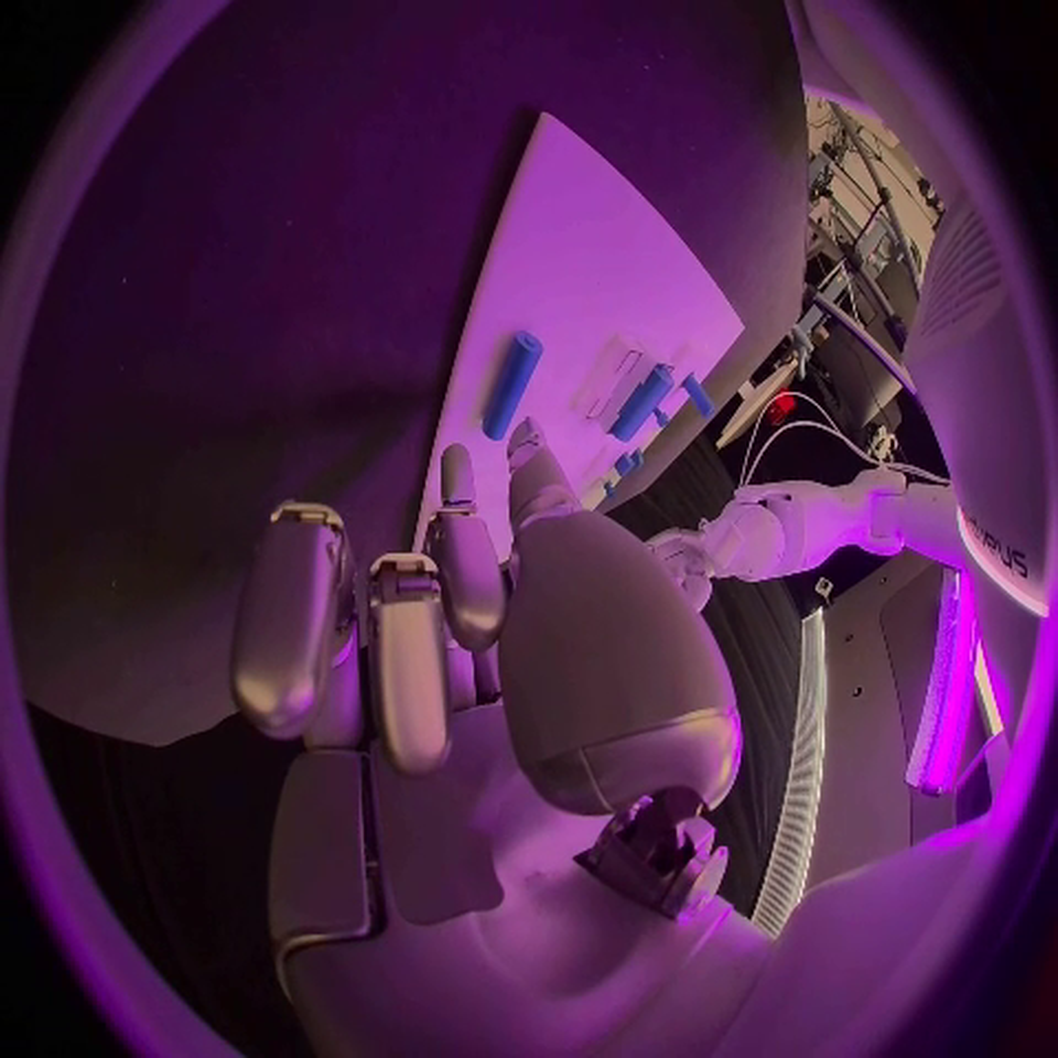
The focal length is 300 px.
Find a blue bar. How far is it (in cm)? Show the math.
Position in the image: (512, 384)
Endpoints: (486, 434), (532, 336)
Size in pixels = sqrt((532 - 486)^2 + (434 - 336)^2) = 108 px
Real size ≈ 4.9 cm
Distance from the camera = focal length * real size / size in pixels = 300 * 4.9 / 108 = 13.6 cm
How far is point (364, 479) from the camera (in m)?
0.147
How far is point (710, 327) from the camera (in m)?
0.240
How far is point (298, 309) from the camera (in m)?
0.069
